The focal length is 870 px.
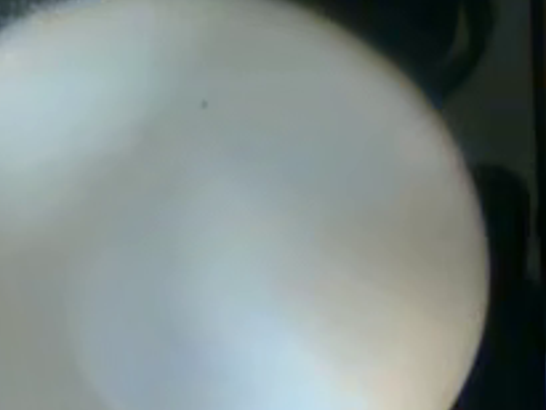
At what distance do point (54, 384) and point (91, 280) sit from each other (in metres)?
0.012

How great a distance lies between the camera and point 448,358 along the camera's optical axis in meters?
0.088

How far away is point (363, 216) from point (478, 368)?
0.069ft

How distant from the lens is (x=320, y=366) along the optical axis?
3.46 inches

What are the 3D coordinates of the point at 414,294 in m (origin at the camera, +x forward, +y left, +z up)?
(0.086, -0.014, -0.009)

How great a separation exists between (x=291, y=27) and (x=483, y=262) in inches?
1.18

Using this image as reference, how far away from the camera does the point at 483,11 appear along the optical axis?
3.18 inches

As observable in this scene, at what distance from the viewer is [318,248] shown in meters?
0.085

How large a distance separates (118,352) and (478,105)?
1.71 inches

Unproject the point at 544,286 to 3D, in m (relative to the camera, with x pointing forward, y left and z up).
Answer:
(0.088, -0.028, -0.008)

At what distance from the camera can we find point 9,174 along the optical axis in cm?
8.5

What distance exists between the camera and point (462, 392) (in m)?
0.090

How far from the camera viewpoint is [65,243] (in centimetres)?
8.6

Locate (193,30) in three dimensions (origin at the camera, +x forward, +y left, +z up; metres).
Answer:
(0.082, 0.007, 0.016)

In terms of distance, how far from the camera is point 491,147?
8.4cm

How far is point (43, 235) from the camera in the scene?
0.086 meters
